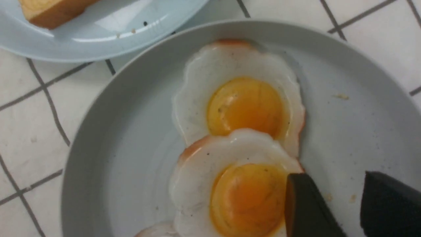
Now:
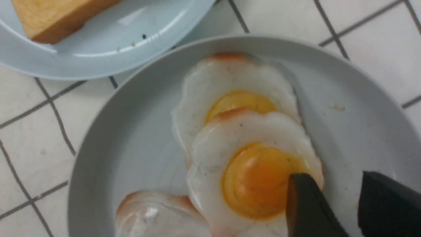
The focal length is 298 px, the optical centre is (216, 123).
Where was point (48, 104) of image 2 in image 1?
[42, 91]
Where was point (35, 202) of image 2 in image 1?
[24, 194]
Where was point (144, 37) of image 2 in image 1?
[145, 23]
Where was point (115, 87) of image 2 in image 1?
[113, 73]
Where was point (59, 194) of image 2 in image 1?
[50, 185]
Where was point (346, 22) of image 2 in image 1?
[348, 14]
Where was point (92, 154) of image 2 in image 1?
[87, 140]
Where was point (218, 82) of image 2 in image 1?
[221, 68]
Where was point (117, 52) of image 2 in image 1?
[117, 37]
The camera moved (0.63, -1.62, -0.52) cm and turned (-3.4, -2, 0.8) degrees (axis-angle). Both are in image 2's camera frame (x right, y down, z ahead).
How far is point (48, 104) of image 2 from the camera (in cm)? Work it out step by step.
In image 1: (42, 91)
Lens distortion: small
With the camera's turn undone = (42, 91) rotated by (3.4, 2, -0.8) degrees = (54, 76)
Shift in y = 76 - 104 = -28 px
Pixels from centre = 76 - 123 = -47 px
Depth = (focal length * move down - pixels from centre * move ahead) / shift = (298 * (-1.62) - (-47) * (-0.52)) / (-28) = (-482.76 - 24.44) / (-28) = -507.2 / (-28) = 18.1 cm
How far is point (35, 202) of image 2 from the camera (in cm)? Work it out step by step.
In image 1: (24, 194)
Lens distortion: small
With the camera's turn undone = (24, 194) rotated by (3.4, 2, -0.8) degrees = (41, 177)
Shift in y = 177 - 202 = -25 px
Pixels from centre = 177 - 123 = 54 px
Depth = (focal length * move down - pixels from centre * move ahead) / shift = (298 * (-1.62) - 54 * (-0.52)) / (-25) = (-482.76 - (-28.08)) / (-25) = -454.68 / (-25) = 18.2 cm
